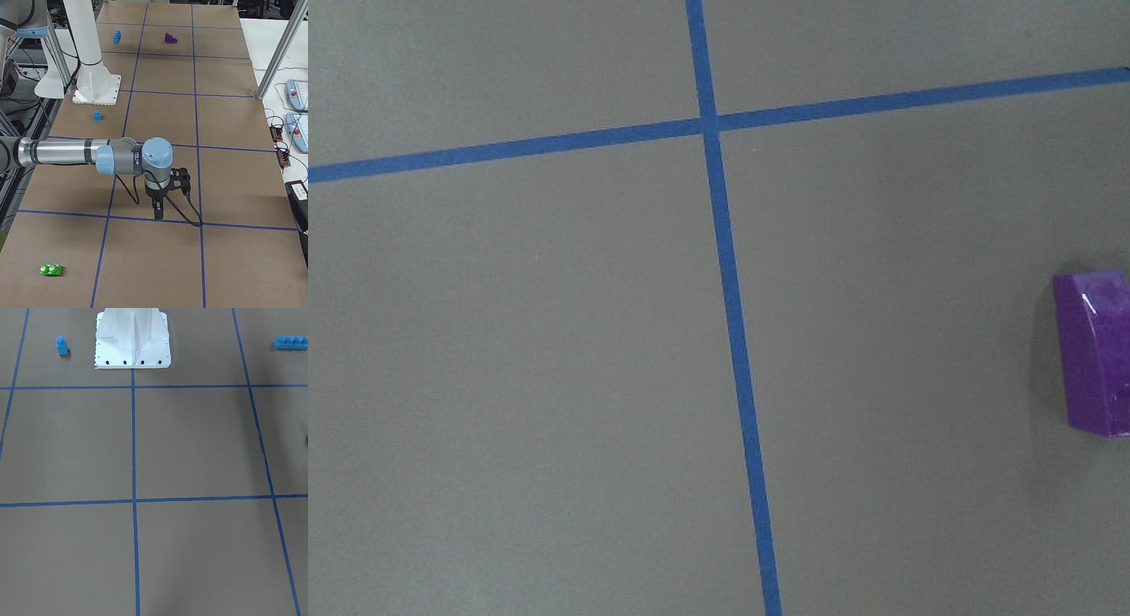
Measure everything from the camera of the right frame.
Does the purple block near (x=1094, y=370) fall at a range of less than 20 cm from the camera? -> No.
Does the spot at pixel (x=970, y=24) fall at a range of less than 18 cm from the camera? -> No.
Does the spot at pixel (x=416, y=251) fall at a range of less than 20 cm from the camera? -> No.
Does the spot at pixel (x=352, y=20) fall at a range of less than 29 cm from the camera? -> No.
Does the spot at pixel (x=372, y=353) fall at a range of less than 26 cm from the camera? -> No.
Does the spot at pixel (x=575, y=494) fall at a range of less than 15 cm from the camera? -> No.
